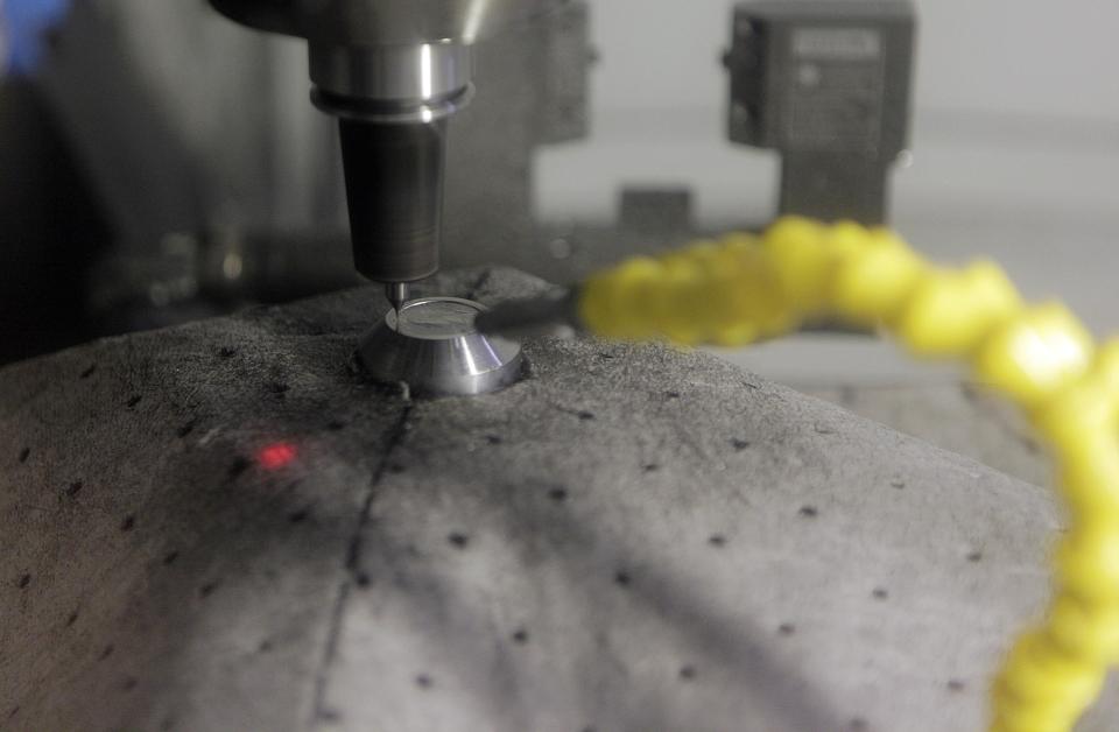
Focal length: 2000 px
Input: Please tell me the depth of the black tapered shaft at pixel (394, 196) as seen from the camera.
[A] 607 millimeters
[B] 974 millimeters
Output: A
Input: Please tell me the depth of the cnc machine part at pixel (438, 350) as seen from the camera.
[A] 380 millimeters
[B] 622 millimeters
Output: B
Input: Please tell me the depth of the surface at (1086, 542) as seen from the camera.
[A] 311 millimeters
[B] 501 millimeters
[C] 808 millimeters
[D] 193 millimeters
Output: B
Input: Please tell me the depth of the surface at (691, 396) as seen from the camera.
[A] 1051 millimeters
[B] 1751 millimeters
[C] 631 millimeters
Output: C
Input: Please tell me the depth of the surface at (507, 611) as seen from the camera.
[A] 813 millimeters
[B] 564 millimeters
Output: B
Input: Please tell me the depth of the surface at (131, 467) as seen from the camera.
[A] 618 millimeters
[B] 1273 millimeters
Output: A
